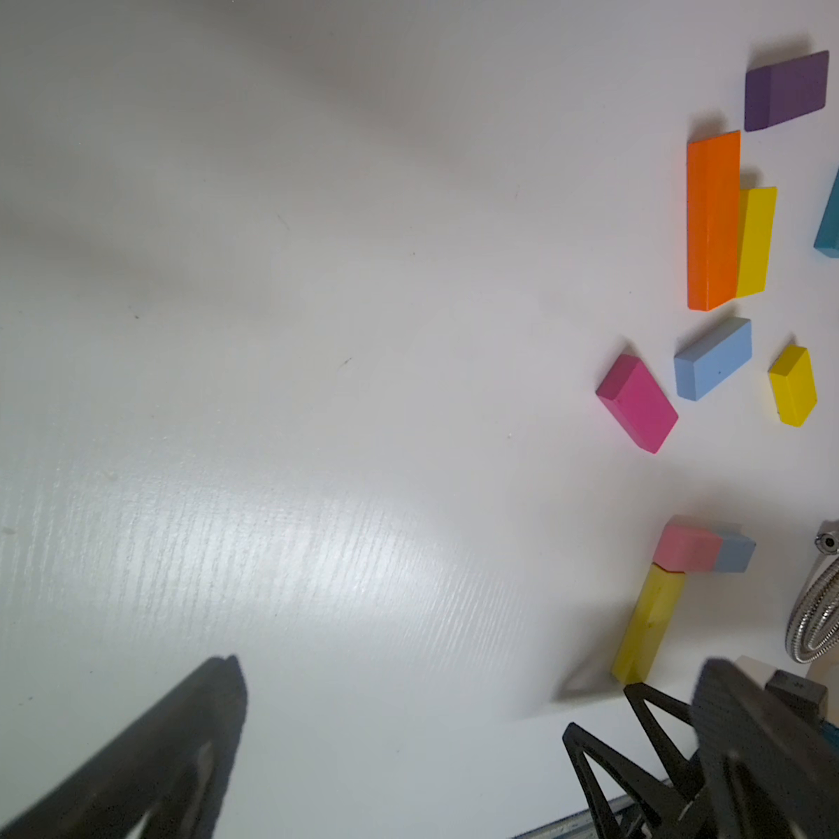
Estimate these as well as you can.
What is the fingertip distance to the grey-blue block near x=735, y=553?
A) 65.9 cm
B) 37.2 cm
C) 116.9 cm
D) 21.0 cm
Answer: B) 37.2 cm
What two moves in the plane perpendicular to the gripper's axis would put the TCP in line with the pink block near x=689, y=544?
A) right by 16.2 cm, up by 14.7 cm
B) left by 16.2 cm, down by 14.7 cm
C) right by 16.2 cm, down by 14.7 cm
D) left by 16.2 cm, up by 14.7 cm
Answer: C) right by 16.2 cm, down by 14.7 cm
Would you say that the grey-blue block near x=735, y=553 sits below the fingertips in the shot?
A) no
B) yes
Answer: A) no
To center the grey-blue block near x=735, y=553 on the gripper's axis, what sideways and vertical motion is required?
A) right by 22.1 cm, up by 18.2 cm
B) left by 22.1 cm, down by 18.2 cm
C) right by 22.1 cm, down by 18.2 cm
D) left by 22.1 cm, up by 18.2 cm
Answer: C) right by 22.1 cm, down by 18.2 cm
